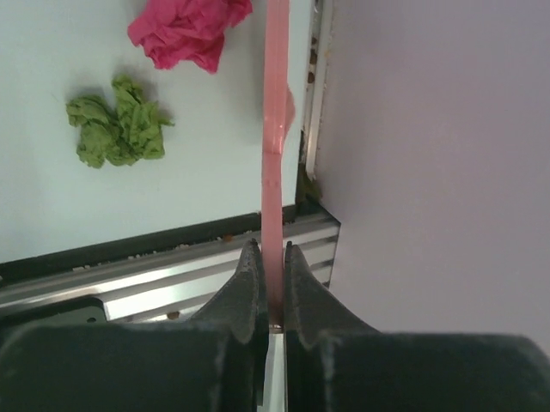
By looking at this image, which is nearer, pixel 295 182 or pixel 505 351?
pixel 505 351

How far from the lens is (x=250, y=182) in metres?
0.295

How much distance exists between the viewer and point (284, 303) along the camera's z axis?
0.285 feet

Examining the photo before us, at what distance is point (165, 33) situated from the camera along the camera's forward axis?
196 mm

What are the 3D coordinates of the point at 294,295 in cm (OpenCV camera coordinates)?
(0.5, 2.2, 9.1)

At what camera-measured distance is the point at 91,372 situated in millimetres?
31

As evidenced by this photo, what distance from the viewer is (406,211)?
0.275 metres

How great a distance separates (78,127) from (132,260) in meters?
0.110

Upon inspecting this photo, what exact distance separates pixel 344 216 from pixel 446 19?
0.183 meters

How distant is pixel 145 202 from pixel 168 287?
0.265 feet

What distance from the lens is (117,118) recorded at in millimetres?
224

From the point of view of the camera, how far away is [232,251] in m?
0.319

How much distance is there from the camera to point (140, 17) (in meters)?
0.193

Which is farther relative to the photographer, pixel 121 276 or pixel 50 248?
pixel 121 276

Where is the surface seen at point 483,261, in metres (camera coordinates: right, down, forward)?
(0.129, 0.034, 0.225)

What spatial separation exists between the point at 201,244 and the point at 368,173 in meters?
0.150

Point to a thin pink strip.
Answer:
[276,129]
